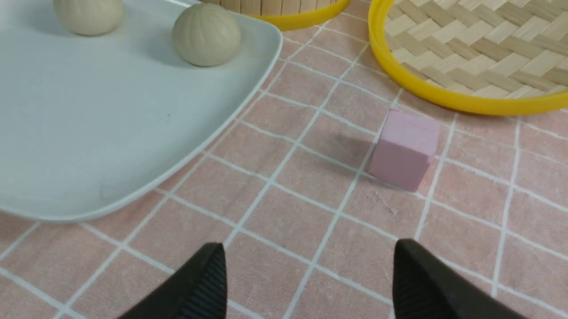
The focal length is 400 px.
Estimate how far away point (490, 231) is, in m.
0.251
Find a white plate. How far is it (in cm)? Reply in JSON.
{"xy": [113, 111], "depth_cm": 28.2}
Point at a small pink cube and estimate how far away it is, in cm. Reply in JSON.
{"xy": [407, 144], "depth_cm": 24.5}
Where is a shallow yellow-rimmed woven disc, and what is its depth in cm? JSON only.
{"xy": [472, 52], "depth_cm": 36.5}
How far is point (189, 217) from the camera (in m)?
0.235
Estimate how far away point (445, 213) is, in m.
0.257
